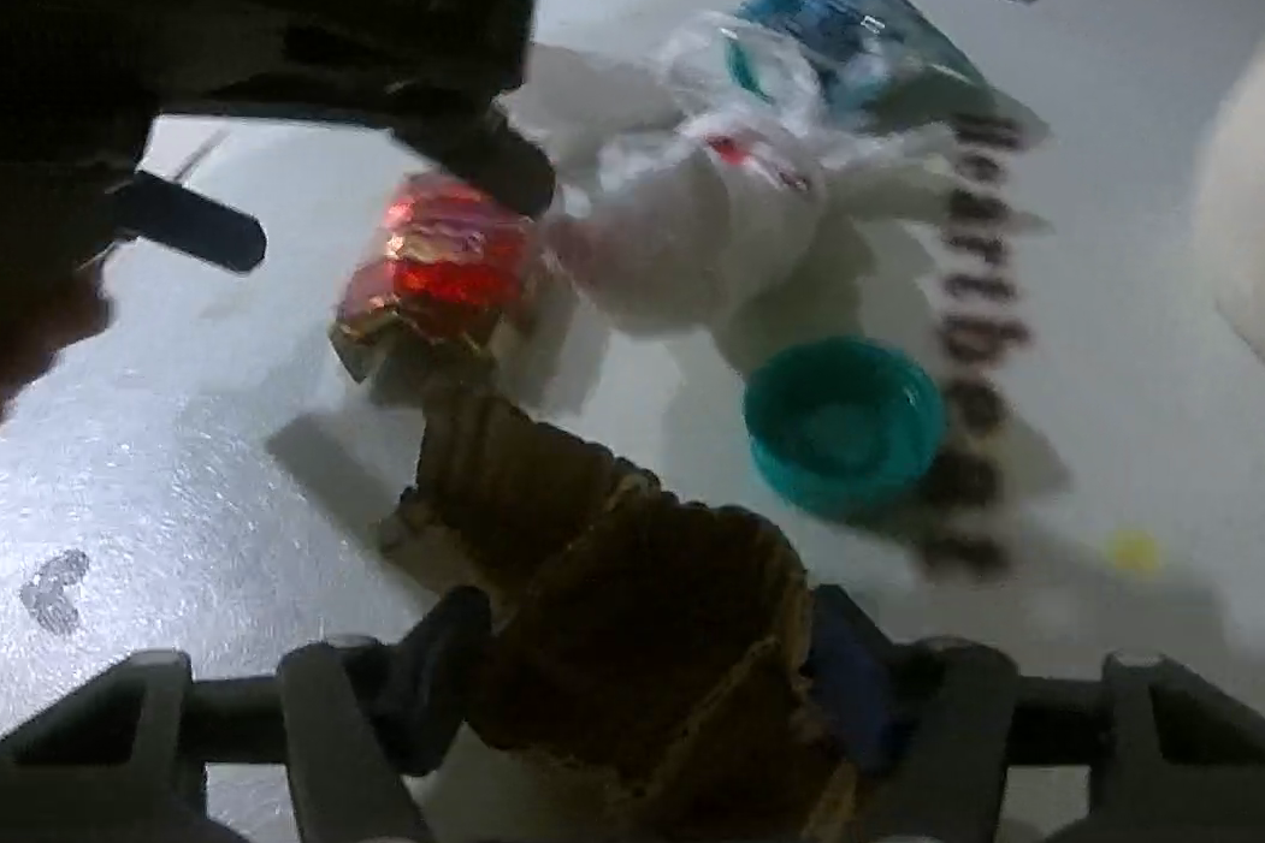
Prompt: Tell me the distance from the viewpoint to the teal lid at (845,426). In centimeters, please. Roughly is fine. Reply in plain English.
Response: Along the camera's viewing axis, the teal lid at (845,426) is 23 centimeters out.

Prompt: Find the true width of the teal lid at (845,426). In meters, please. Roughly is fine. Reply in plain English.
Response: For the teal lid at (845,426), the width is 0.05 meters.

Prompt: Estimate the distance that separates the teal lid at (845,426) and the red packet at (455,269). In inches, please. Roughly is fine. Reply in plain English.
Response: A straight line from the teal lid at (845,426) to the red packet at (455,269) would be 5 inches long.

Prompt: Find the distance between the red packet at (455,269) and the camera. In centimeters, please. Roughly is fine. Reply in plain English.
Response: The depth of the red packet at (455,269) is 25 centimeters.

